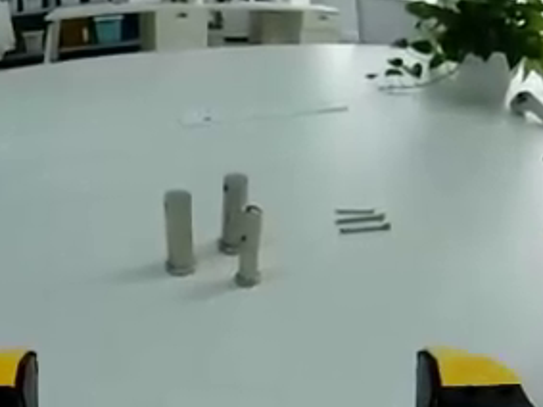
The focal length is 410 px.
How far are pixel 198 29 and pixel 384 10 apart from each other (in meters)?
1.607

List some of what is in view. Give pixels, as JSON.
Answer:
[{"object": "metal pins", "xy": [235, 204]}]

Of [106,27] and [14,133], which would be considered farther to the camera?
[106,27]

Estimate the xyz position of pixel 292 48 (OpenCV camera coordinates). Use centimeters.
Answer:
(7.5, -48.2, 121.3)

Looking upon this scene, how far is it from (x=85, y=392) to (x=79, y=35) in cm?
494.1

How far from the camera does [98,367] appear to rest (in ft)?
0.723

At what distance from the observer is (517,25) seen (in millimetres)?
723

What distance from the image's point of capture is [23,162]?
17.39 inches

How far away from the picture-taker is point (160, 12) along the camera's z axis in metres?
2.628

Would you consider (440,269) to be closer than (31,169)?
Yes

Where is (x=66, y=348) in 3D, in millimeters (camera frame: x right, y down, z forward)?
(-130, 97, 228)

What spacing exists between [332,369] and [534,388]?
151 millimetres

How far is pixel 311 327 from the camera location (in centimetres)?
27.2

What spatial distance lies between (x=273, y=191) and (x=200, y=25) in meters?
2.734

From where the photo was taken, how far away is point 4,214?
0.344m

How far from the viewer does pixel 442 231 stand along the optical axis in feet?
1.259

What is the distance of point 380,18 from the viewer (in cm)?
166.0

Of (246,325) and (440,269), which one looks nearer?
(246,325)
